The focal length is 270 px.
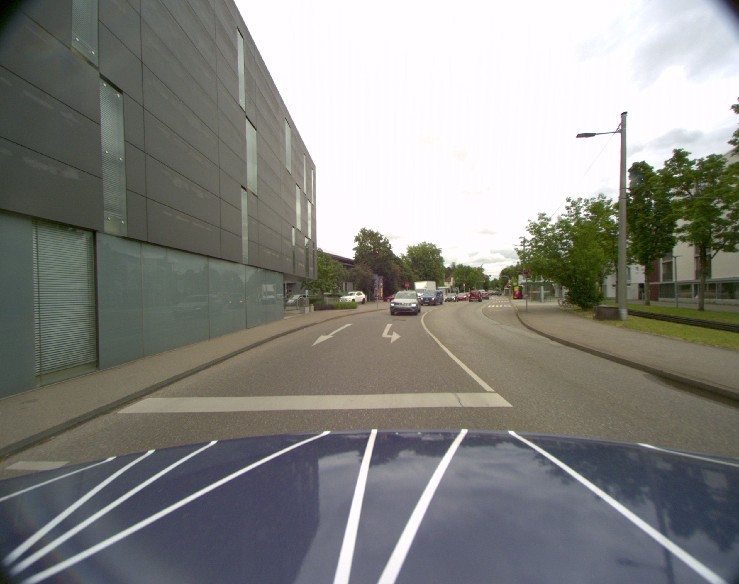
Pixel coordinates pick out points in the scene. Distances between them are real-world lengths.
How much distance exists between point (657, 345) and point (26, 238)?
14226 mm

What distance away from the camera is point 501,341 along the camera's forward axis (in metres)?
8.86

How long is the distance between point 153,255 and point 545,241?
63.9ft

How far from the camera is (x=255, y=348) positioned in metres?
7.88

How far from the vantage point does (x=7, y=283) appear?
4.23m

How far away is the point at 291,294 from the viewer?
42.7 meters

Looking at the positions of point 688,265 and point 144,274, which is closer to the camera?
point 144,274

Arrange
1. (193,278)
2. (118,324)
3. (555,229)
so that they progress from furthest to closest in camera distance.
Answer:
(555,229) > (193,278) > (118,324)

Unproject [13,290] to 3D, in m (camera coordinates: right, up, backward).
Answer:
(-5.57, 0.01, -4.31)

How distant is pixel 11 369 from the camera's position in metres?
4.25

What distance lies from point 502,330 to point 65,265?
13696 millimetres

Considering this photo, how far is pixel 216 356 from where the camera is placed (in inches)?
279

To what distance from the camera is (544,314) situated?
16.5m

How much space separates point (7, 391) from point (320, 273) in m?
23.3

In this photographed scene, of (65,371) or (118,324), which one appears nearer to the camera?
(65,371)

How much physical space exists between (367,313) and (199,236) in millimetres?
13320

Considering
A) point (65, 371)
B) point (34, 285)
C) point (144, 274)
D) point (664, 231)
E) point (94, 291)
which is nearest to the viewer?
point (34, 285)

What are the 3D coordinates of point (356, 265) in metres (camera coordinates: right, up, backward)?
(-2.27, 4.67, -47.16)

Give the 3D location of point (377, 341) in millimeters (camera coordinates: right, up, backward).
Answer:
(295, -1701, -9121)

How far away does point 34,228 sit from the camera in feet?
15.0

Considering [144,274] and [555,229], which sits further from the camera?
[555,229]

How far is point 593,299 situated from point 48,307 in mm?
22845

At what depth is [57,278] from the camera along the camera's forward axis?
4966mm
